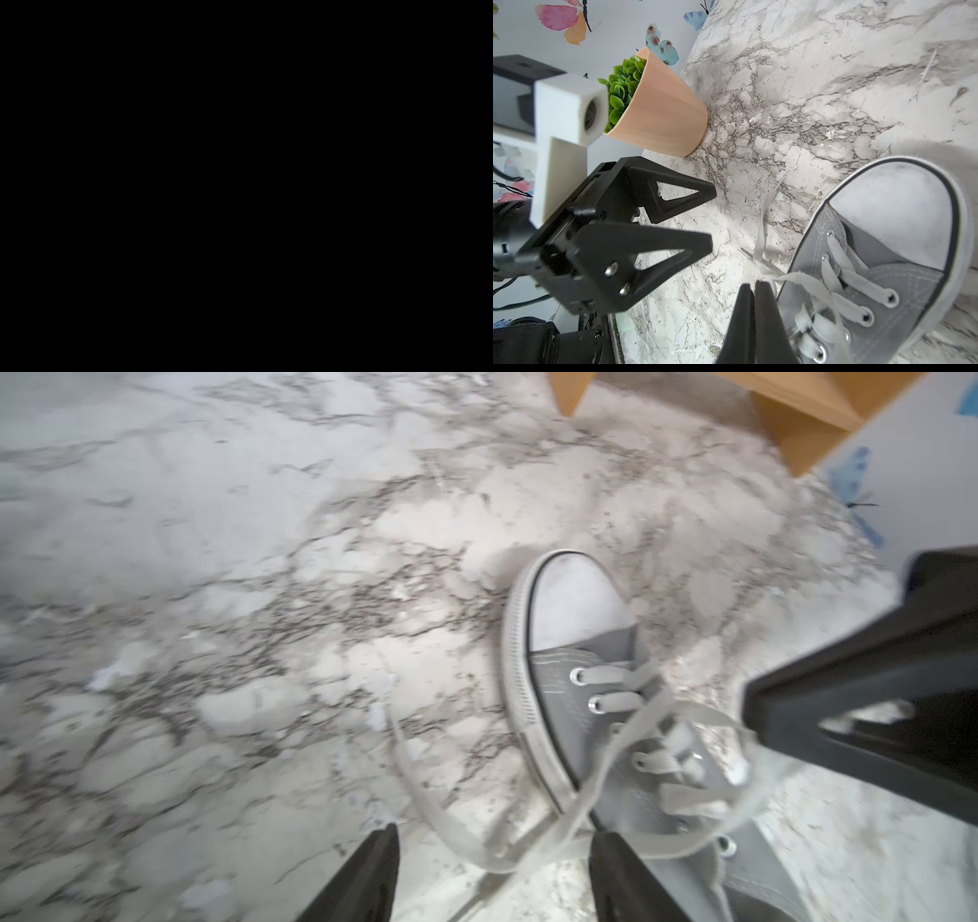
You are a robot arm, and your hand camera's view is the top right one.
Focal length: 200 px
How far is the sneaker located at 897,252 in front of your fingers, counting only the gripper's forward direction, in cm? 2.2 centimeters
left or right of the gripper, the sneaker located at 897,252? right
